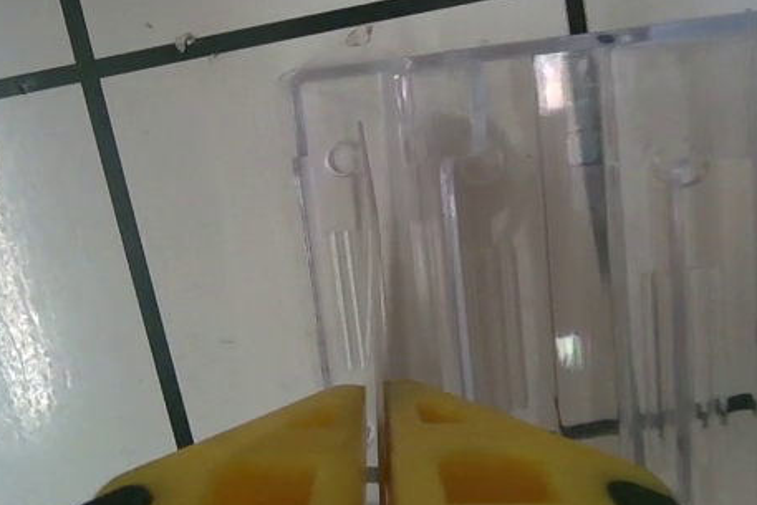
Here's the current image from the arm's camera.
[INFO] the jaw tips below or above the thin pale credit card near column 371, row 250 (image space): below
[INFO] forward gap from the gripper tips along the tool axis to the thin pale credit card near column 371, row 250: 0.049 m
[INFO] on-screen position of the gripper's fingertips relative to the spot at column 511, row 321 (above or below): below
